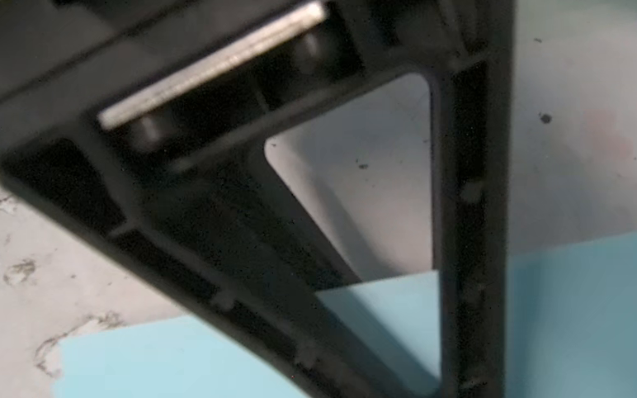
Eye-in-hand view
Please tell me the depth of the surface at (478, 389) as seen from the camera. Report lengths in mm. About 83mm
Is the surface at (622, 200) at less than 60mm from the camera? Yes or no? No
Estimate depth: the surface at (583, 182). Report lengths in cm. About 13.2cm
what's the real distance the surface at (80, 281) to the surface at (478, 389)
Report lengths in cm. About 10.2cm
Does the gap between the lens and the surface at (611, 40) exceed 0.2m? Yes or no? No
